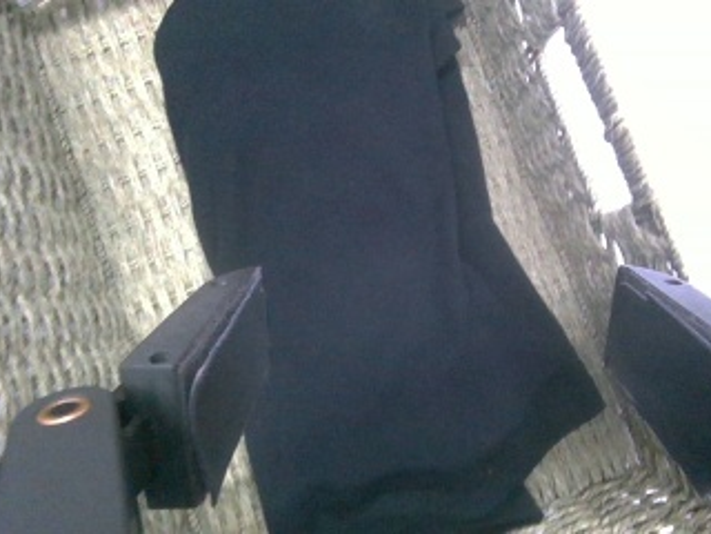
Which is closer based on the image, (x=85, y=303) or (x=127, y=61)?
(x=85, y=303)

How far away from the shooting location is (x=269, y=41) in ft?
0.879

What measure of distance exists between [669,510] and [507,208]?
17.5 centimetres

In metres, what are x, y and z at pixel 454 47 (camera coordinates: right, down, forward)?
(0.058, -0.128, 0.278)

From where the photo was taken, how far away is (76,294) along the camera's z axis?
0.248m

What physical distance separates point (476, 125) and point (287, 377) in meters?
0.182

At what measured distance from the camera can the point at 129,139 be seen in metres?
0.293

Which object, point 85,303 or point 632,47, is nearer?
point 85,303

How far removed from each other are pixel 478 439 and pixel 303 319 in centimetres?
11.5

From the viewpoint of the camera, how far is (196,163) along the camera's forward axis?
0.277 m

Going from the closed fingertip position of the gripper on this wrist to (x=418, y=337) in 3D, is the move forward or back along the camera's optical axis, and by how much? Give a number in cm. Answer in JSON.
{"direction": "forward", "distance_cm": 14.9}

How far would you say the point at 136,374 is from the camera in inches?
2.63

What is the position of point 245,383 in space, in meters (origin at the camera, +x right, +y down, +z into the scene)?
(-0.019, 0.021, 0.088)

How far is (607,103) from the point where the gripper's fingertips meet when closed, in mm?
121

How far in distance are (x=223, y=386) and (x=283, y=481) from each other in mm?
203

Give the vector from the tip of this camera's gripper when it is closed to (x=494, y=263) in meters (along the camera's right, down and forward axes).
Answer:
(0.061, -0.009, 0.156)

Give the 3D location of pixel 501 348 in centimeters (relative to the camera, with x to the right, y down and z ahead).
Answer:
(8.1, 4.5, 26.1)

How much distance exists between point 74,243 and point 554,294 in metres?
0.264

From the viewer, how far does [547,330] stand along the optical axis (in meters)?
0.264

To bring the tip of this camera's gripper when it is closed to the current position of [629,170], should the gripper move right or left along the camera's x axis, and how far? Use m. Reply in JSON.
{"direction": "right", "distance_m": 0.086}

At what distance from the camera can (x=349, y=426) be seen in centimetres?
25.7

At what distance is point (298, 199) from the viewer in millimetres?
268

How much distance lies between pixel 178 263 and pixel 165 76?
0.105 m

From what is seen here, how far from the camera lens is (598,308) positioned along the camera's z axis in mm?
247
